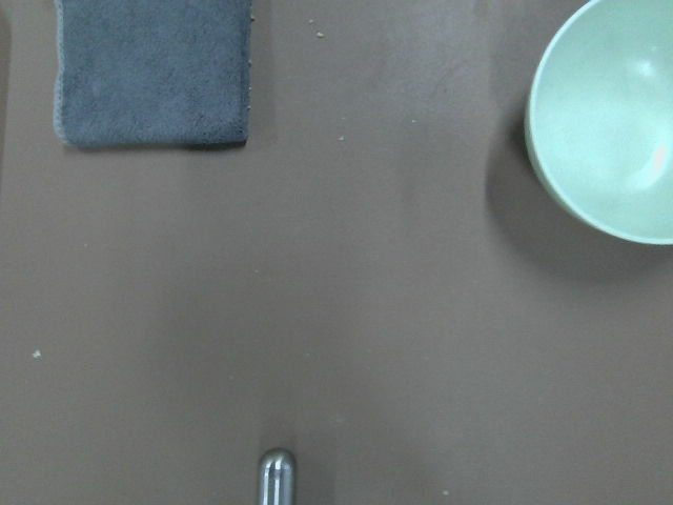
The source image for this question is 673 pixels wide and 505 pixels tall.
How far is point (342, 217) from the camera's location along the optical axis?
1.019ft

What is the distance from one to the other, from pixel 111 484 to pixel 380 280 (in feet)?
0.732

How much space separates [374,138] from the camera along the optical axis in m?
0.308

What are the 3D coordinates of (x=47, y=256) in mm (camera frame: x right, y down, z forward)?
(-193, 3, 323)

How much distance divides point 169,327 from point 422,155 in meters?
0.197

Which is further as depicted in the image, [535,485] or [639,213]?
[535,485]

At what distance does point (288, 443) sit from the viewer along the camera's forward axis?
0.314 m

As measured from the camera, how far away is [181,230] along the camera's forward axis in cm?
31.7

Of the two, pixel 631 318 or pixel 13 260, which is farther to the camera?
pixel 13 260

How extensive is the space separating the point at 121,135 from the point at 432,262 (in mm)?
213

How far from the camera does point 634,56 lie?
287mm

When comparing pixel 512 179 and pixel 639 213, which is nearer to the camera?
pixel 639 213

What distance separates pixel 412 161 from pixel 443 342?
11.6 centimetres

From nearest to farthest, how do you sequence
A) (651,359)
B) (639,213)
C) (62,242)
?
(639,213) → (651,359) → (62,242)

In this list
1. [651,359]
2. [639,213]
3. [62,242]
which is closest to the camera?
[639,213]

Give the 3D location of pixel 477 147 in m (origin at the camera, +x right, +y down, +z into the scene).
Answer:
(0.088, -0.065, 0.305)

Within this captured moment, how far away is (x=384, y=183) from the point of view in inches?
12.15

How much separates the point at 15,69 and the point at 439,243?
30.3 cm

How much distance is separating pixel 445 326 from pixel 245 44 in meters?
0.217

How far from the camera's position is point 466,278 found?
307 mm

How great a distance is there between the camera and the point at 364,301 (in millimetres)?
311

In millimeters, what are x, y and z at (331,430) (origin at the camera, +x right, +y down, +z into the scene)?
(-4, 115, 312)

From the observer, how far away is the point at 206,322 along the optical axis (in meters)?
0.317
